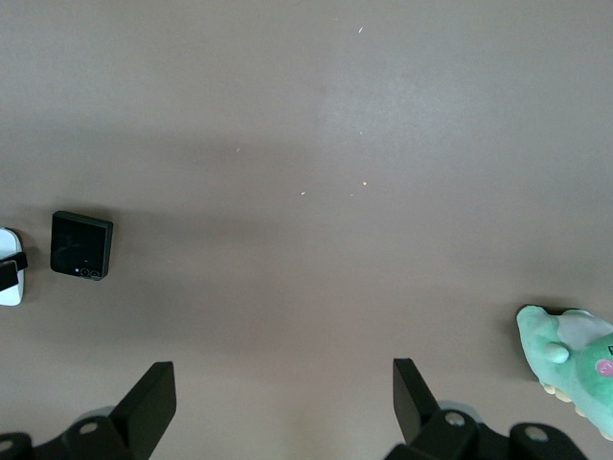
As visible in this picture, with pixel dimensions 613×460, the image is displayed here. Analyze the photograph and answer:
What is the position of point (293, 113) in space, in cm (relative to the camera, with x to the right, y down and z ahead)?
(-1.9, -14.4, 45.4)

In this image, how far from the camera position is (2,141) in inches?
18.34

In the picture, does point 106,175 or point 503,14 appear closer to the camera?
point 503,14

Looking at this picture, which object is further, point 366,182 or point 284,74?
point 366,182

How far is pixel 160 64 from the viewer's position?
0.439m

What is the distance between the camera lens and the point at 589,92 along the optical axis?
0.444m

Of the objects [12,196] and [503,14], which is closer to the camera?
[503,14]

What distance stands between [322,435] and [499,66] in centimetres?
58.3

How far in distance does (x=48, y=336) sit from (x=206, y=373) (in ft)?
0.784

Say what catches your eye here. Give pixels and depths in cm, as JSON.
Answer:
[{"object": "green plush toy", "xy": [576, 368], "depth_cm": 42.4}]

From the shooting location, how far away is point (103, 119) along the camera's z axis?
0.457 meters

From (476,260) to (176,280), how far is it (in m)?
0.415

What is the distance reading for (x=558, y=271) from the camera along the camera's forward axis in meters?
0.510

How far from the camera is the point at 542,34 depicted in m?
0.427

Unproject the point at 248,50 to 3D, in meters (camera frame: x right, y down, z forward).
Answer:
(-0.071, -0.213, 0.434)

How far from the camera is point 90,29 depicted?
0.429 meters

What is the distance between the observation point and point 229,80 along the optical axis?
0.444 meters

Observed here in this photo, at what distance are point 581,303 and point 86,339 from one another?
72.2 cm
